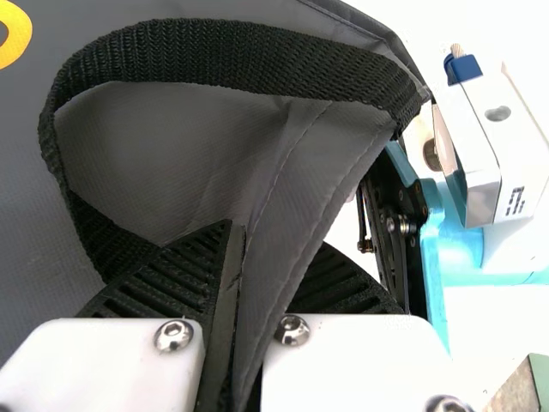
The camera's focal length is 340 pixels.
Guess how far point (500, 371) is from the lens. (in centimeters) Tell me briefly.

Point (500, 371) is at a depth of 63.9 cm.

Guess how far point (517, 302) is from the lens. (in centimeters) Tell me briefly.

Point (517, 302) is at a depth of 71.8 cm.

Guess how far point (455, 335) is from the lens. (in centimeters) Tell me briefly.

Point (455, 335) is at a depth of 57.1 cm.

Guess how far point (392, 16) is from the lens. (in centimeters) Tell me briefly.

Point (392, 16) is at a depth of 58.8 cm.

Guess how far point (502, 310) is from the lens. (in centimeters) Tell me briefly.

Point (502, 310) is at a depth of 68.0 cm.

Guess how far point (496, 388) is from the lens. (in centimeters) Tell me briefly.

Point (496, 388) is at a depth of 62.0 cm.

